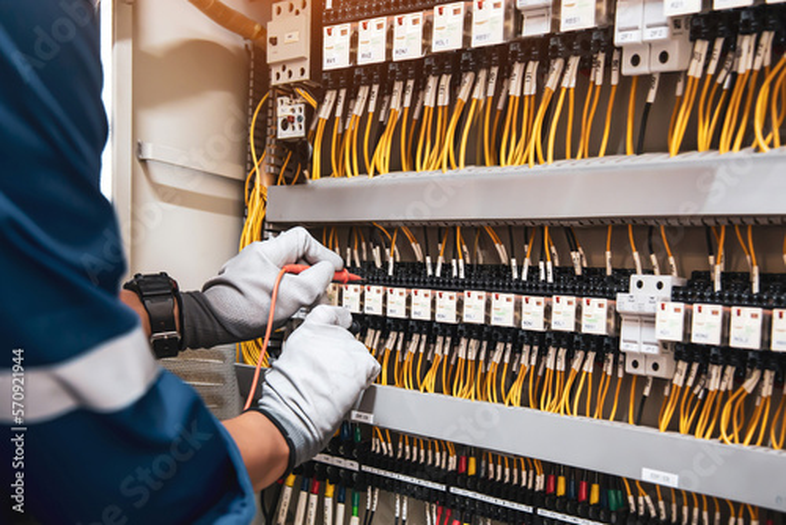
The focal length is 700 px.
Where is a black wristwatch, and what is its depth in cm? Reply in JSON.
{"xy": [159, 310], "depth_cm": 60.6}
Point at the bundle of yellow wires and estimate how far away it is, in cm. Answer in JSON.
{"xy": [255, 223], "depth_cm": 86.9}
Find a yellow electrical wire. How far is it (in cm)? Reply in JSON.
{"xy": [745, 112], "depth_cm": 63.5}
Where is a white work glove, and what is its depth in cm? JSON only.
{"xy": [255, 290], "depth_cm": 64.4}
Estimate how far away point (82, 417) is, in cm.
32.6
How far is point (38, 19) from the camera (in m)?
0.318
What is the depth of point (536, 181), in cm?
66.8
